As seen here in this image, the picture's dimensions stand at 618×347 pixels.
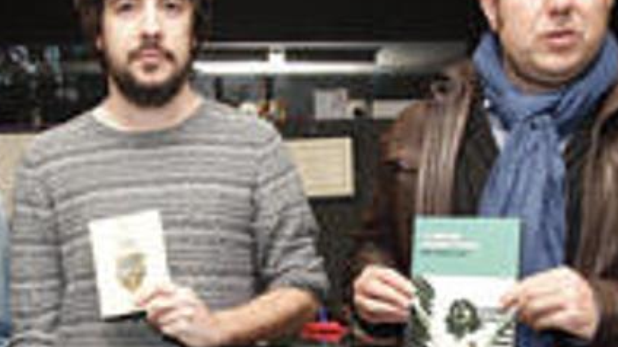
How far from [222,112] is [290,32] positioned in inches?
173

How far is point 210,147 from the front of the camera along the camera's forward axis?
1789 mm

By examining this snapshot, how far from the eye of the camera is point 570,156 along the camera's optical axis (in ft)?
5.61

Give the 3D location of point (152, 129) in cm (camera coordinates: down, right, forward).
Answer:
(-8, -28, 180)

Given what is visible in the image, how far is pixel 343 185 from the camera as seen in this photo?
266 cm

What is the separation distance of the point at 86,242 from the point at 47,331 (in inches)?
7.1

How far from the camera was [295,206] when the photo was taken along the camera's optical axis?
182cm

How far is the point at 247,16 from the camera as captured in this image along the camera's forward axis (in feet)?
20.2

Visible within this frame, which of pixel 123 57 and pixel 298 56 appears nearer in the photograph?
pixel 123 57

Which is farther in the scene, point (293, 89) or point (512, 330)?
point (293, 89)

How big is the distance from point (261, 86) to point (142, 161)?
14.7 ft

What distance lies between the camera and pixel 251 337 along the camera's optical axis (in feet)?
5.51

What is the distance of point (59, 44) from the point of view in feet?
20.0

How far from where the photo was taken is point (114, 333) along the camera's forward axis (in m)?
1.71

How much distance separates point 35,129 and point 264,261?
127 centimetres

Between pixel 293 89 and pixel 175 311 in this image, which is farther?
pixel 293 89

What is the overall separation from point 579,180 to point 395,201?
305 mm

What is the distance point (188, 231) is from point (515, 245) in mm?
550

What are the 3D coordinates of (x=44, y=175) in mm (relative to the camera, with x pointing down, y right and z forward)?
(3, -481, 1780)

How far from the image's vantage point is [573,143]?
67.5 inches

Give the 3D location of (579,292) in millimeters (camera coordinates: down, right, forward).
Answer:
(181, 407, 1541)
